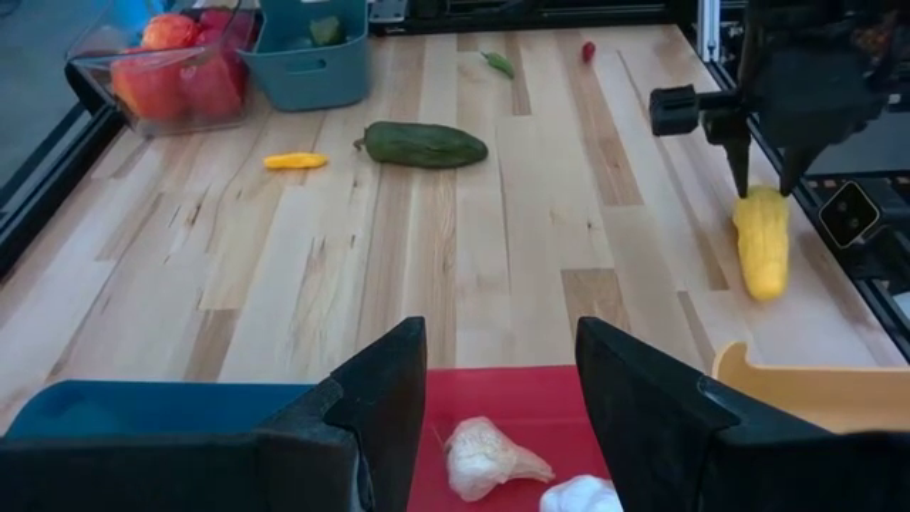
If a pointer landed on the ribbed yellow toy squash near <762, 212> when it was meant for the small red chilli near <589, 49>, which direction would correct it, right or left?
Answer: left
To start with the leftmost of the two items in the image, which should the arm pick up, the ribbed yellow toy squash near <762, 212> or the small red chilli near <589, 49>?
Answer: the small red chilli
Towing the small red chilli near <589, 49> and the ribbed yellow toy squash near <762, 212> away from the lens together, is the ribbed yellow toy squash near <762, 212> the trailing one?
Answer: yes
